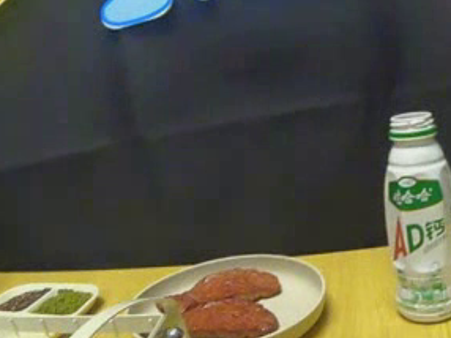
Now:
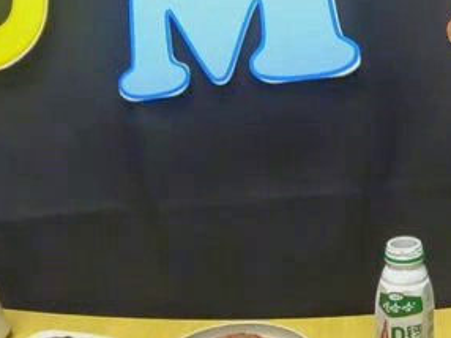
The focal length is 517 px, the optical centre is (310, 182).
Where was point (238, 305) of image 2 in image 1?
[235, 241]
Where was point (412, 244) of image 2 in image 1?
[420, 116]
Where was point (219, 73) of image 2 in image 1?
out of view
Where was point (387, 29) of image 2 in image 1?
out of view
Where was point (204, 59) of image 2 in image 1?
out of view
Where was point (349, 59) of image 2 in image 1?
out of view
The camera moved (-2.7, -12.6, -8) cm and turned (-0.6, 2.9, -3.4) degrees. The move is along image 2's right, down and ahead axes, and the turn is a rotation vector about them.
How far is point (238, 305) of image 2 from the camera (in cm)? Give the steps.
Match in image 1: (235, 241)
Lens distortion: too large to triangulate
Depth: about 75.7 cm
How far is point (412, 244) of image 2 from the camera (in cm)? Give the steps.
Match in image 1: (420, 116)
Lens distortion: too large to triangulate
Depth: about 49.3 cm
